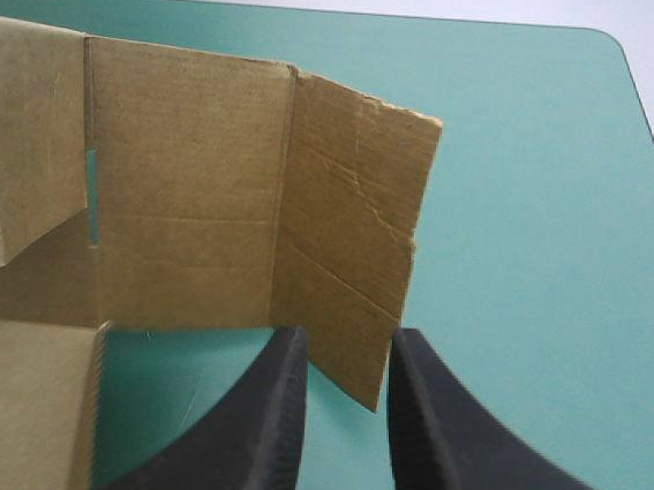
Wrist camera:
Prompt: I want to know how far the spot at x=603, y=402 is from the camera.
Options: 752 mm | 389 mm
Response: 389 mm

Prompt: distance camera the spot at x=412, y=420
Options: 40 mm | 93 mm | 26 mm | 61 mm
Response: 93 mm

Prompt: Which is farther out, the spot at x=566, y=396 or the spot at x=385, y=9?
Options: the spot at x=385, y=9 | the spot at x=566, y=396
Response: the spot at x=385, y=9

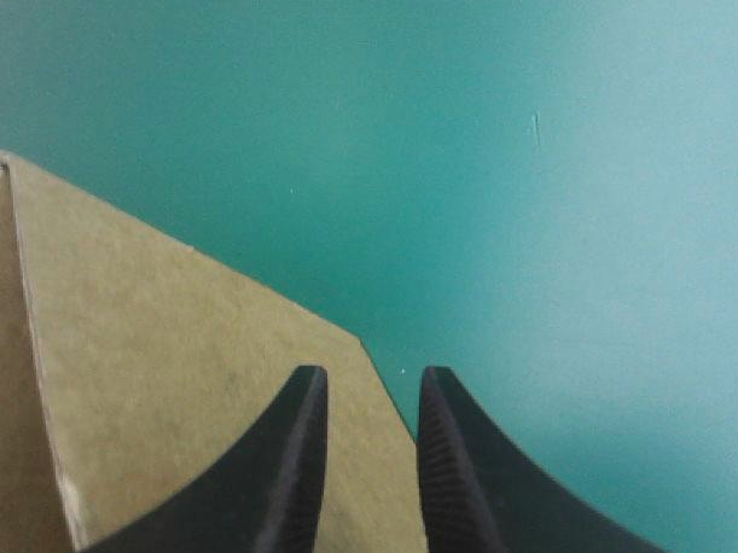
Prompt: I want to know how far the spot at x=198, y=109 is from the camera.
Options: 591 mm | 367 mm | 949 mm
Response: 367 mm

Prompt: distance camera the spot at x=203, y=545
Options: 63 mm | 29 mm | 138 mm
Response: 63 mm

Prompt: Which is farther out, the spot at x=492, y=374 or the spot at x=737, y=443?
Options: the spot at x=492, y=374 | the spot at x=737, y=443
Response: the spot at x=492, y=374

